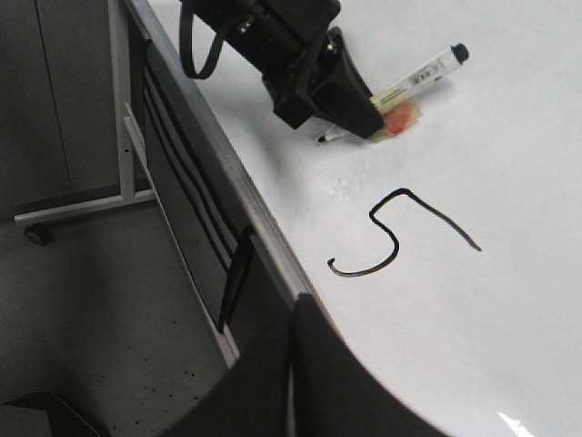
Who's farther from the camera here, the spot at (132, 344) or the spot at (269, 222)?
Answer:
The spot at (132, 344)
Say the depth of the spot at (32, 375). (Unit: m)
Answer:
1.140 m
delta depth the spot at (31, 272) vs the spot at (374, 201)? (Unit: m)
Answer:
0.951 m
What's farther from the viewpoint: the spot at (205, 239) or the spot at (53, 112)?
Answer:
The spot at (53, 112)
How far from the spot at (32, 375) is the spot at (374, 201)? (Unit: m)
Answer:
1.158 m
